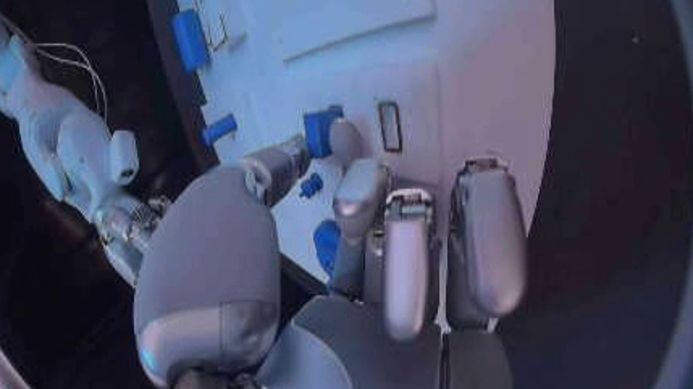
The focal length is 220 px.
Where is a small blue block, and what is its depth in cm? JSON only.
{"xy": [191, 39], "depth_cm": 21.0}
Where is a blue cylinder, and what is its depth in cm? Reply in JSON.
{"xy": [225, 125], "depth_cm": 21.8}
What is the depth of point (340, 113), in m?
0.13
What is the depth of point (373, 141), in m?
0.12
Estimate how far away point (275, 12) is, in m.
0.13
